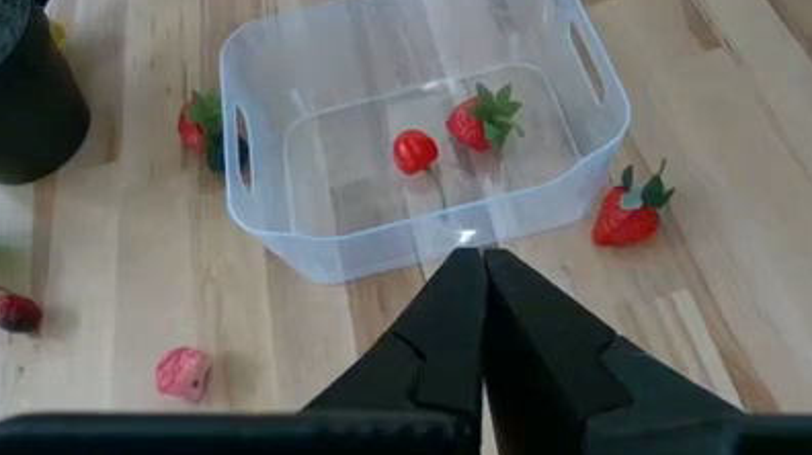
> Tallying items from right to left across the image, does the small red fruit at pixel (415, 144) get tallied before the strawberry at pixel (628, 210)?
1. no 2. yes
1.
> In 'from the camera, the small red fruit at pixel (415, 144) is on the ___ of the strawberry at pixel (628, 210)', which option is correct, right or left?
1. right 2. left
2.
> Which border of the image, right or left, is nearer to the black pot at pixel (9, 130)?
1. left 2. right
1.
